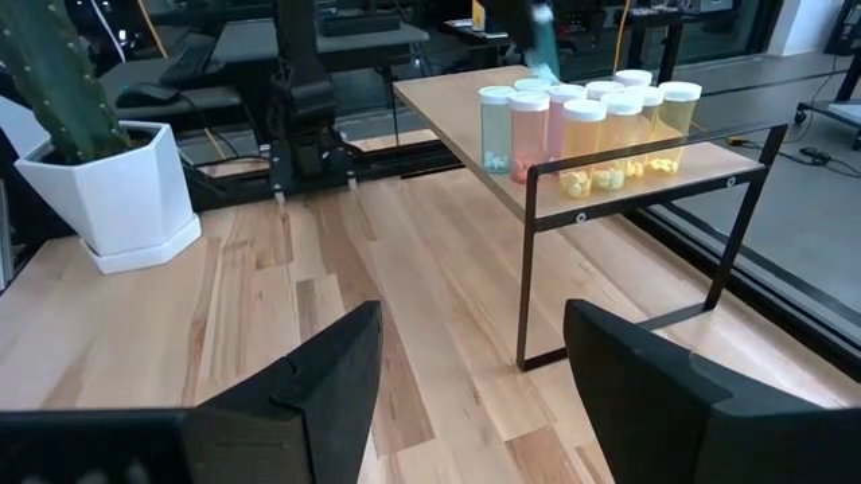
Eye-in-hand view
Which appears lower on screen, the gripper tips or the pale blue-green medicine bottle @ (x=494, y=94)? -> the gripper tips
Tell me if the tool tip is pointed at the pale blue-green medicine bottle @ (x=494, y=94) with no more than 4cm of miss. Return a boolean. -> false
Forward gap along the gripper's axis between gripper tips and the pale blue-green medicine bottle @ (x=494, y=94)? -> 23.2cm
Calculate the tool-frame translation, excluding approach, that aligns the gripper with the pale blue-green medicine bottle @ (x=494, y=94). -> right by 2.8cm, up by 4.5cm
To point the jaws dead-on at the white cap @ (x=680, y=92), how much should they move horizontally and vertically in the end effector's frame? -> right by 15.1cm, up by 4.8cm
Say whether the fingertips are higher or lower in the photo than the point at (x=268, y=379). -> higher
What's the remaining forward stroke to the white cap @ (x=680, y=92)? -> 21.2cm
